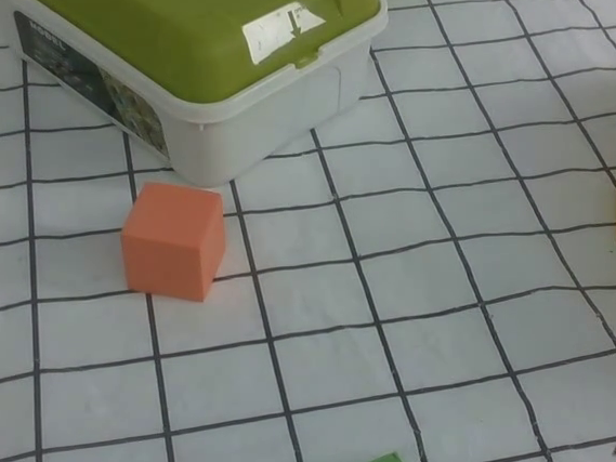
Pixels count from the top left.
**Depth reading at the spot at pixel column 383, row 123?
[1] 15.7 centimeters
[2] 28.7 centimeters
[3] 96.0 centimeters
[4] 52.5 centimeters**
4

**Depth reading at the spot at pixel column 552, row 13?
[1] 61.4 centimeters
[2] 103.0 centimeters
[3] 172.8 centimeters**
1

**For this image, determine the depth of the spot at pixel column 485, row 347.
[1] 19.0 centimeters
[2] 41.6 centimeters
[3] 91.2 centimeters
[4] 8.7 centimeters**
2

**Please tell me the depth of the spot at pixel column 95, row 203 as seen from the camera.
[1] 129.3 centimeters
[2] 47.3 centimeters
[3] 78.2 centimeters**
2

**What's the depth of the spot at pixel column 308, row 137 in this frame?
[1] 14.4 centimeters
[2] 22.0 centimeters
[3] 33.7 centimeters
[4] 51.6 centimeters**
4

